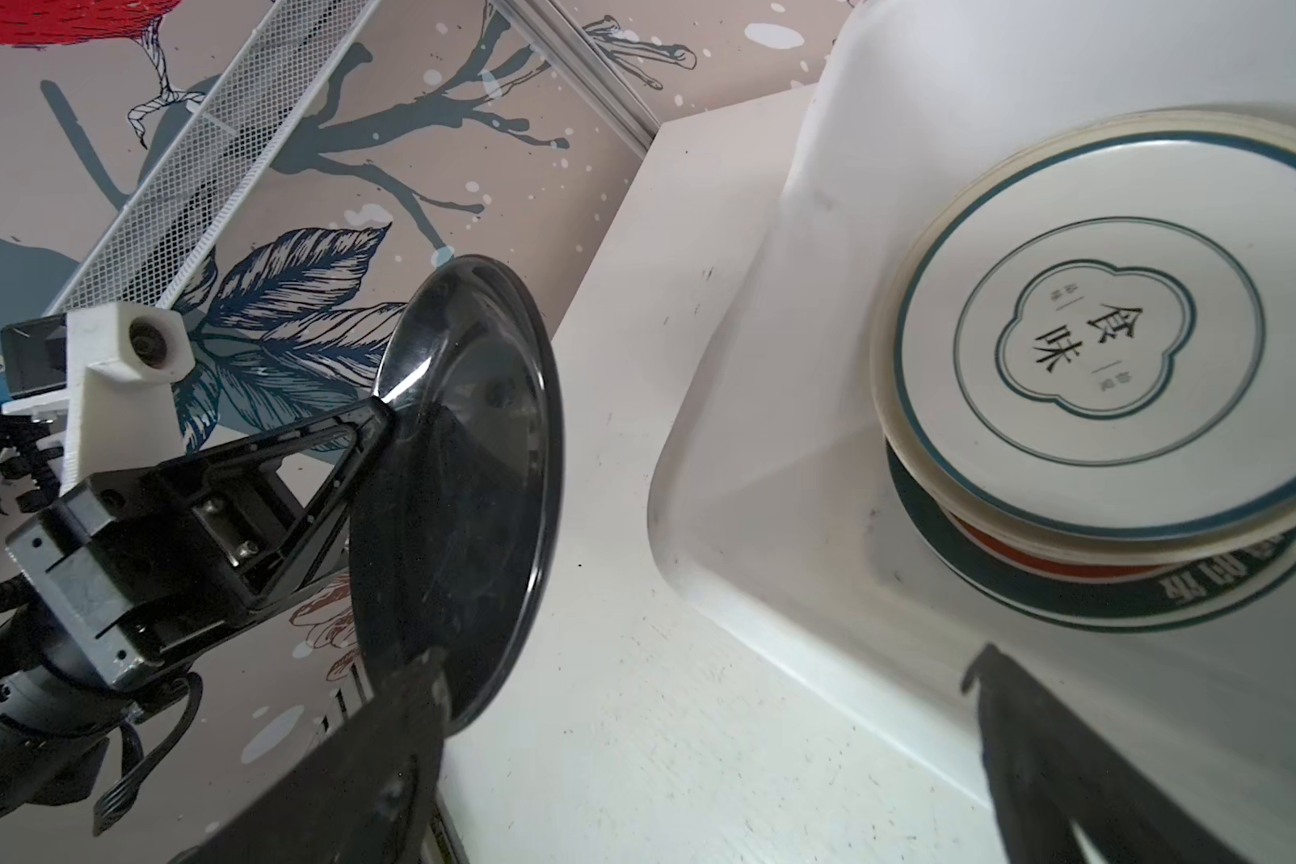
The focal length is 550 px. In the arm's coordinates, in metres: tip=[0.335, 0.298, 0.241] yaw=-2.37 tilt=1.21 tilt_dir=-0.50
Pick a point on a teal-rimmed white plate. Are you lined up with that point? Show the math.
Teal-rimmed white plate: pixel (1155, 333)
Spot straight below the gripper: (892, 722)
Error right in the picture ≈ 0.108 m
Error up in the picture ≈ 0.138 m
Picture right, in the arm's axes = (cos(yaw), sin(yaw)) = (cos(-2.37), sin(-2.37)) = (-0.717, -0.697)
Picture up, in the arm's axes = (-sin(yaw), cos(yaw)) = (0.697, -0.717)
Move = error right × picture right + error up × picture up = 0.108 × (-0.717, -0.697) + 0.138 × (0.697, -0.717) = (0.019, -0.174) m
Goal = tip + move = (0.335, 0.298) + (0.019, -0.174) = (0.354, 0.124) m
Distance to move = √(0.019² + (-0.174)²) = 0.175 m
Lined up (within 0.02 m)? 0.175 ≥ 0.02, so no
